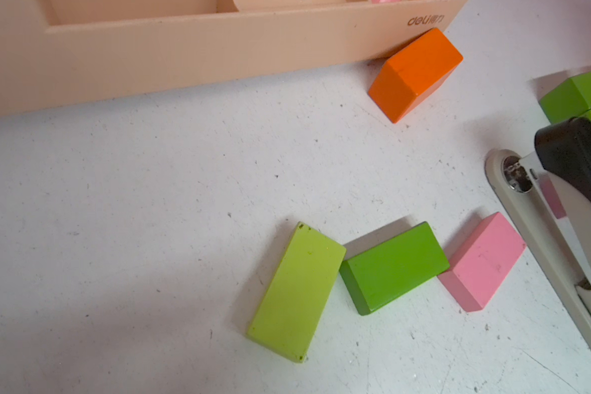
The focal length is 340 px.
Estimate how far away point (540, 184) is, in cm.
23.1
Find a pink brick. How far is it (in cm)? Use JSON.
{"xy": [484, 259], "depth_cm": 20.3}
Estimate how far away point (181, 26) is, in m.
0.153
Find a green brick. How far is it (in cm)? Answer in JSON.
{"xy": [380, 274], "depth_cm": 17.9}
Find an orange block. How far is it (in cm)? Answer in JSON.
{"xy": [414, 73], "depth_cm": 21.2}
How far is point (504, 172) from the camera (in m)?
0.240
